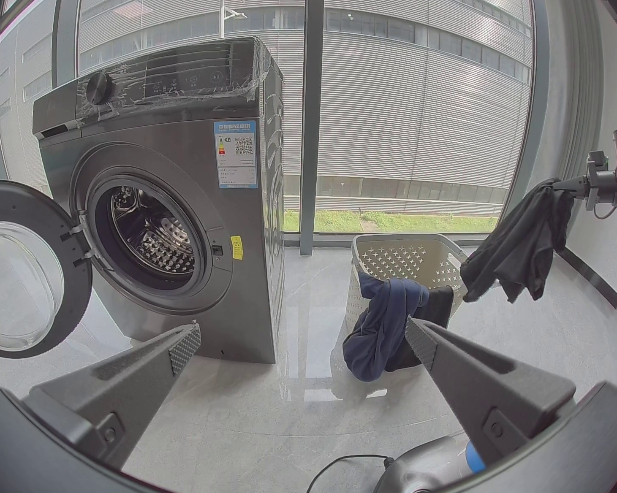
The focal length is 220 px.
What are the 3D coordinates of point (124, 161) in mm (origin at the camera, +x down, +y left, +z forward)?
(-151, 351, 313)

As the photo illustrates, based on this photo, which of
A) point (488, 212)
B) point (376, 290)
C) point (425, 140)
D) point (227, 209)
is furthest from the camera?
point (488, 212)

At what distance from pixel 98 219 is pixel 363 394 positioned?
87.9 cm

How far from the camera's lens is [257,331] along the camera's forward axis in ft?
1.85

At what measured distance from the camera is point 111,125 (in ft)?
0.86

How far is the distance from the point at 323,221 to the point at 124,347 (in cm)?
113.3

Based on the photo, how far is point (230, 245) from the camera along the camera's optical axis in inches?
16.11

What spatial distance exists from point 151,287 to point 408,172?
1.27 meters

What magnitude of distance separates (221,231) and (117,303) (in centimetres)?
50.1

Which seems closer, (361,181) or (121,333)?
(121,333)

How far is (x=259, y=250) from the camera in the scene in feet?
1.36

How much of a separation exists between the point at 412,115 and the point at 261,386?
4.354 ft

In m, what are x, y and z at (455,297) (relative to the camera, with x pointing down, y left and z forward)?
(0.159, -0.430, 0.572)

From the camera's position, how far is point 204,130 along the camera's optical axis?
28.5 centimetres

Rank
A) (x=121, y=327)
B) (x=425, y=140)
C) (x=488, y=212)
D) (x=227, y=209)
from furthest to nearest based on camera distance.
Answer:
(x=488, y=212) → (x=425, y=140) → (x=121, y=327) → (x=227, y=209)

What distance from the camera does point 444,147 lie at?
1032 millimetres

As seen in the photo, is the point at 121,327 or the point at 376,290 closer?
the point at 376,290

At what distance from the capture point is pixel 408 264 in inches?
31.50

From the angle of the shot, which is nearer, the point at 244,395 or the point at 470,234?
the point at 244,395

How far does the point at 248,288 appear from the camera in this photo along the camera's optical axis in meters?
0.47

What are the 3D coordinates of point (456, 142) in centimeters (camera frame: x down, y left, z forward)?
(-56.2, -84.9, 101.2)

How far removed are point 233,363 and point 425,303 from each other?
2.021ft

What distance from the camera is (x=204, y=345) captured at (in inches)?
24.58
